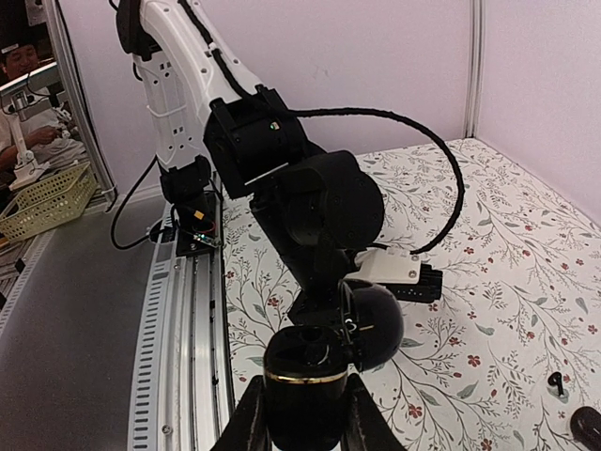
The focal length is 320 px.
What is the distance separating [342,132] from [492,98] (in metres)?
0.435

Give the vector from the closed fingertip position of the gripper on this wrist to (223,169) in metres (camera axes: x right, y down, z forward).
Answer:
(-0.068, -0.099, 0.173)

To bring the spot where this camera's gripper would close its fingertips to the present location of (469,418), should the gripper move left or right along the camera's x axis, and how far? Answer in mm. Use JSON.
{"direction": "right", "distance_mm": 174}

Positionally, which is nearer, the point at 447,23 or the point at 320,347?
the point at 320,347

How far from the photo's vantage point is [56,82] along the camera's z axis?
1.979ft

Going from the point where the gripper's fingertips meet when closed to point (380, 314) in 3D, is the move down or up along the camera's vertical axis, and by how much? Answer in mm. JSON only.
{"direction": "up", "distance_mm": 26}

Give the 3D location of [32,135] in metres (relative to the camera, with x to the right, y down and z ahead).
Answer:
(-1.078, -0.355, 0.934)

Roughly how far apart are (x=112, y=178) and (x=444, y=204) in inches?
30.36

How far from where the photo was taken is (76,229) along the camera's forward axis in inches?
25.63

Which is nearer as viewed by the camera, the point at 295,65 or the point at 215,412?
the point at 215,412

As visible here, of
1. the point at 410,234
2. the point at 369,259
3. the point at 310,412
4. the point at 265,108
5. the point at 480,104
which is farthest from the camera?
the point at 480,104

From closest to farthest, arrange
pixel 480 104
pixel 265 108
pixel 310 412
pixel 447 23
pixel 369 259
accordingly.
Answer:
1. pixel 310 412
2. pixel 265 108
3. pixel 369 259
4. pixel 447 23
5. pixel 480 104

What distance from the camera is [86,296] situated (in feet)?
1.527

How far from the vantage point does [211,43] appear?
0.264 m

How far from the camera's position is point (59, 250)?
0.590 m

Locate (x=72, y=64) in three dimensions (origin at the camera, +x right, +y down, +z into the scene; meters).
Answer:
(-0.506, -0.354, 0.522)

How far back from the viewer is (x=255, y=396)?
0.075 m

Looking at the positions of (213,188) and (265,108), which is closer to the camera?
(265,108)

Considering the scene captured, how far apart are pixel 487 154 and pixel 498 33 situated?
12.83 inches

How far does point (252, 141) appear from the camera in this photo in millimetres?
255

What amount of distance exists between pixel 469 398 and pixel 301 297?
0.715 ft

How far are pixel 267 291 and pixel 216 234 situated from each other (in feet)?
0.556

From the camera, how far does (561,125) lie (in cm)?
51.7

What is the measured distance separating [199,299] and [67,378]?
0.789ft

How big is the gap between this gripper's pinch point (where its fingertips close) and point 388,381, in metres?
0.269

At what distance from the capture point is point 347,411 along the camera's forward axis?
0.234ft

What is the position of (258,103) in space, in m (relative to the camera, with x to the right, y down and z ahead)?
(-0.037, -0.105, 0.265)
